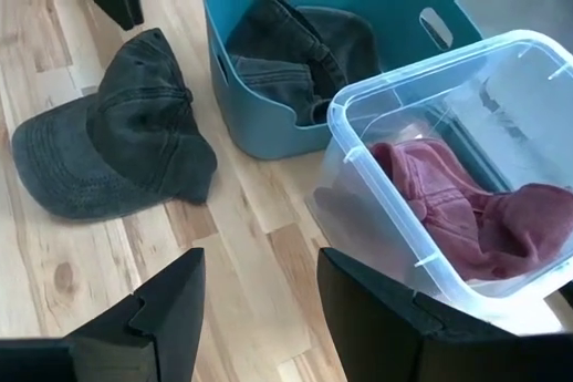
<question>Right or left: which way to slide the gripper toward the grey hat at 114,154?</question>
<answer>The grey hat at 114,154? left.</answer>
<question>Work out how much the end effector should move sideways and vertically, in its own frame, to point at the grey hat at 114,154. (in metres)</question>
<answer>It's 0.127 metres to the left and 0.025 metres down in the gripper's frame.</answer>
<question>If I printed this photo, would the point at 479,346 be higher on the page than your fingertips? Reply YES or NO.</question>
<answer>NO.</answer>
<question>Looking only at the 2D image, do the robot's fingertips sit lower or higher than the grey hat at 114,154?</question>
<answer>In the 2D image, the robot's fingertips appear lower than the grey hat at 114,154.</answer>
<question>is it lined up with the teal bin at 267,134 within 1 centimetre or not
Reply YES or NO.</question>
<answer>NO</answer>
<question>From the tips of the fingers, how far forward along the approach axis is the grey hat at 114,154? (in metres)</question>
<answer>The grey hat at 114,154: 0.245 metres.</answer>
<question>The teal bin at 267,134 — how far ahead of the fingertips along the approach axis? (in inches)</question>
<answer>10.1 inches ahead.</answer>
